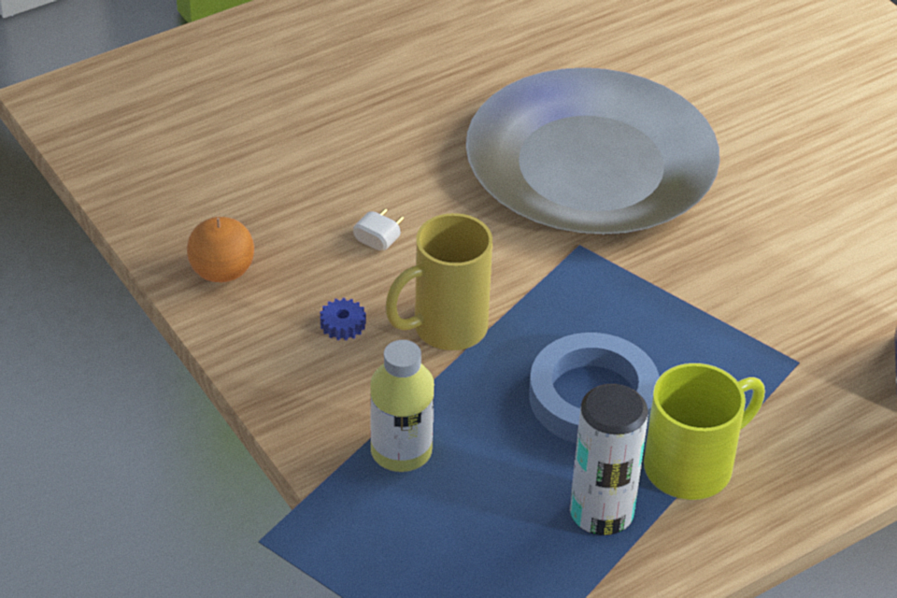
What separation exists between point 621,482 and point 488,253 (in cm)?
25.2

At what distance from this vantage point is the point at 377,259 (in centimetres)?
191.1

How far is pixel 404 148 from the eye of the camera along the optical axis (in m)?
2.024

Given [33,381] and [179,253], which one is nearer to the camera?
[179,253]

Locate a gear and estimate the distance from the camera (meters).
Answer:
(343,319), 1.836 meters

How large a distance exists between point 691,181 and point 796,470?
356 millimetres

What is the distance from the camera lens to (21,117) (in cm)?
204.4

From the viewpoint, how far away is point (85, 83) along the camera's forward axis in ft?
6.835

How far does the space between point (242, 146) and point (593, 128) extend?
1.150 feet

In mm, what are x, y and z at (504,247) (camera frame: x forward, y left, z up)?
(1927, -52, 49)

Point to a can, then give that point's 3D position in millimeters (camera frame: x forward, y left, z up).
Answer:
(608, 459), at (1610, -126, -126)

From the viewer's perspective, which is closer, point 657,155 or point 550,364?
point 550,364

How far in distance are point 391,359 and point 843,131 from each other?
0.638 meters

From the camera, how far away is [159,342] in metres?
2.820

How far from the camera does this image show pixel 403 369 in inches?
65.09

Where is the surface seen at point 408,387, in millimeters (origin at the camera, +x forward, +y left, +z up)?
(1665, 32, -72)

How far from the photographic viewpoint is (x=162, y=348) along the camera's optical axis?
9.223ft

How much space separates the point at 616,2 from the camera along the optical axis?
2.203m

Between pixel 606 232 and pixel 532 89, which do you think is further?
pixel 532 89
